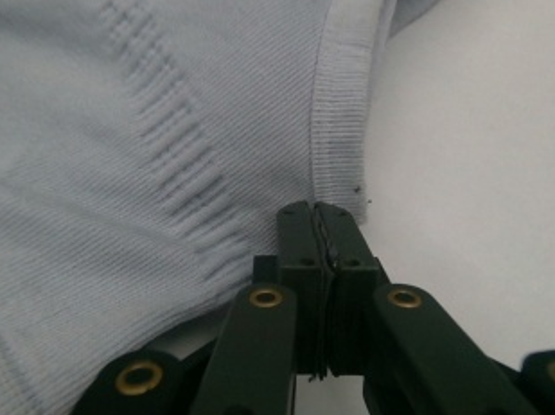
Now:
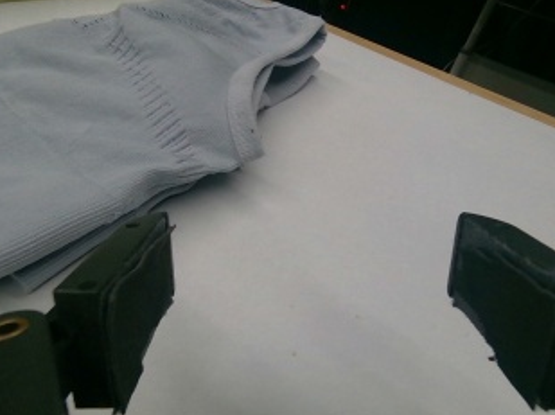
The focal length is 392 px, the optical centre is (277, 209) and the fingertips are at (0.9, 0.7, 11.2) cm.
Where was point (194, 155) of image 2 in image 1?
[239, 239]
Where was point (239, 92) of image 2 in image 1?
[341, 75]
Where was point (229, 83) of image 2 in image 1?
[319, 48]
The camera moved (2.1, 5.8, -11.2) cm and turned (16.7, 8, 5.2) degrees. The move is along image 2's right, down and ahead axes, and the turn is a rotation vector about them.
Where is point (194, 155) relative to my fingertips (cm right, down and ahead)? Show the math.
Match in image 1: (239, 239)
Lens distortion: small
Corrected for the turn = (239, 239) rotated by (-16.7, -8, -5.2) degrees = (186, 369)
Disparity in y = 369 − 155 = 214 px
Pixels from centre = 369 − 209 = 160 px
Depth = (focal length × move down − pixels from centre × move ahead) ÷ disparity = (392 × 5.8 − 160 × (-11.2)) ÷ 214 = (2273.6 − (-1792)) ÷ 214 = 4065.6 ÷ 214 = 19.0 cm
Right of the camera = (x − centre x) × depth ÷ focal length = (194 − 277) × 19.0 ÷ 392 = -4.0 cm
Down from the camera = (y − centre y) × depth ÷ focal length = (155 − 209) × 19.0 ÷ 392 = -2.6 cm
From the fingertips = (right, down, depth) − fingertips = (-4.0, -2.6, 19.0) − (0.9, 0.7, 11.2) = (-4.9, -3.3, 7.8) cm
Between the fingers? no
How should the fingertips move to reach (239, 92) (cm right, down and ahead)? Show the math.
Match in image 1: (341, 75)
Lens distortion: small
Corrected for the turn = (341, 75) rotated by (-16.7, -8, -5.2) degrees = (277, 192)
Disparity in y = 192 − 92 = 100 px
Pixels from centre = 192 − 209 = -17 px
Depth = (focal length × move down − pixels from centre × move ahead) ÷ disparity = (392 × 5.8 − (-17) × (-11.2)) ÷ 100 = (2273.6 − 190.4) ÷ 100 = 2083.2 ÷ 100 = 20.8 cm
Right of the camera = (x − centre x) × depth ÷ focal length = (239 − 277) × 20.8 ÷ 392 = -2.0 cm
Down from the camera = (y − centre y) × depth ÷ focal length = (92 − 209) × 20.8 ÷ 392 = -6.2 cm
From the fingertips = (right, down, depth) − fingertips = (-2.0, -6.2, 20.8) − (0.9, 0.7, 11.2) = (-2.9, -6.9, 9.6) cm
Between the fingers? no
